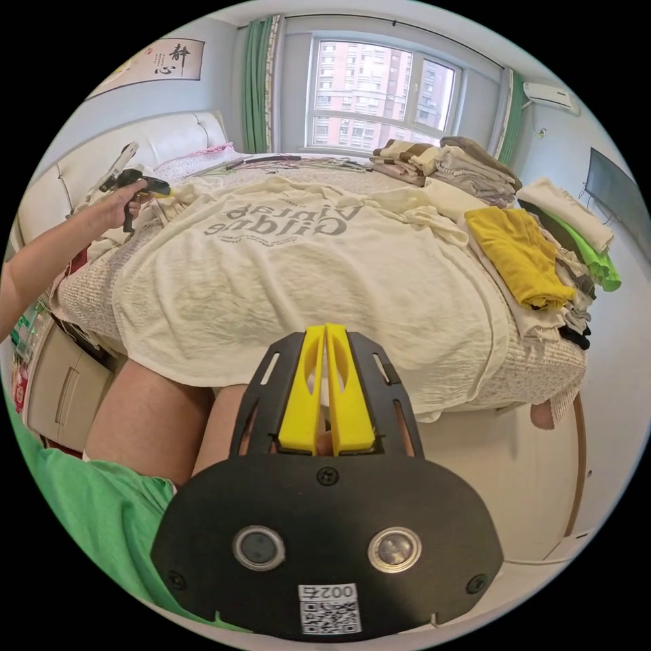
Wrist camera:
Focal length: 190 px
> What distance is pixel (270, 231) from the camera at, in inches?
13.3
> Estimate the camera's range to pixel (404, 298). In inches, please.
9.9
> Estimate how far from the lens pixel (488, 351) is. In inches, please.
9.3
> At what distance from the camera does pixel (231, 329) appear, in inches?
10.0
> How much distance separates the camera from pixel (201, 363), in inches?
9.6
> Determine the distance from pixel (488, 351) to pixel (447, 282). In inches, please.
5.2
